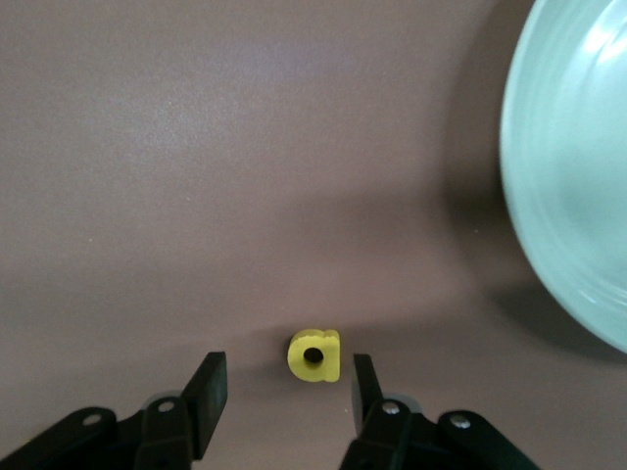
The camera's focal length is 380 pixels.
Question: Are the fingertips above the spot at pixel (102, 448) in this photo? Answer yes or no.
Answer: Yes.

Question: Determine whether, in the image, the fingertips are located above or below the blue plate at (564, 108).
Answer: Below.

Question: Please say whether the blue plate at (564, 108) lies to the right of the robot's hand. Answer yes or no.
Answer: Yes.

